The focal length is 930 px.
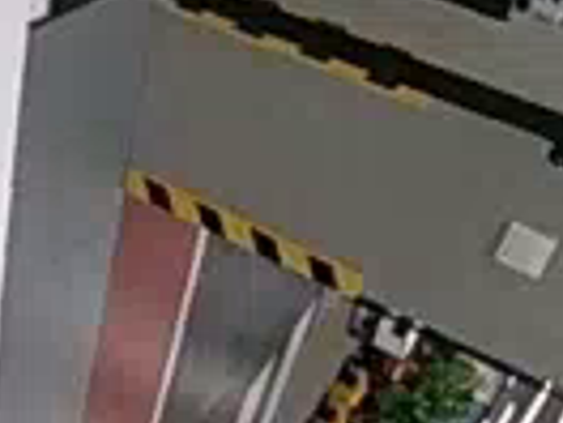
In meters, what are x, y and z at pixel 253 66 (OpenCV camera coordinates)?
(-0.086, -0.397, 2.603)

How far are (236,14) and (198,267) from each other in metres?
2.410

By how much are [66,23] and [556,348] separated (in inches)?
60.75

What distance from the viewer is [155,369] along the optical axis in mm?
4106

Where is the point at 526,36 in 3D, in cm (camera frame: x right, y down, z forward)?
(68.5, -49.3, 280.6)

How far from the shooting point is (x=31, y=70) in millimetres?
2133

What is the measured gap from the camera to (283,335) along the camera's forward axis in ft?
21.779

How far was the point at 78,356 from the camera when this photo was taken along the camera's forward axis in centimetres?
319.2

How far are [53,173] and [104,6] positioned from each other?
1.499 ft

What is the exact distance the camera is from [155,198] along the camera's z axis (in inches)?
113.98

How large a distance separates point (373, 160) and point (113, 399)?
1.742 metres

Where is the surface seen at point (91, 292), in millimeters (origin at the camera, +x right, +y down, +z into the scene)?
(-642, 273, 3051)

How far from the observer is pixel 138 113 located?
2.797 m

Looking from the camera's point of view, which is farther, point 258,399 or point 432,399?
point 432,399

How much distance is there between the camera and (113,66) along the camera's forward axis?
8.266ft

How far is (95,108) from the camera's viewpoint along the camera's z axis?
2.527 meters

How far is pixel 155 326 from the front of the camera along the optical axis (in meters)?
3.851

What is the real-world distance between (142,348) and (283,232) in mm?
1278

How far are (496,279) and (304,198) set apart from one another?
0.569m
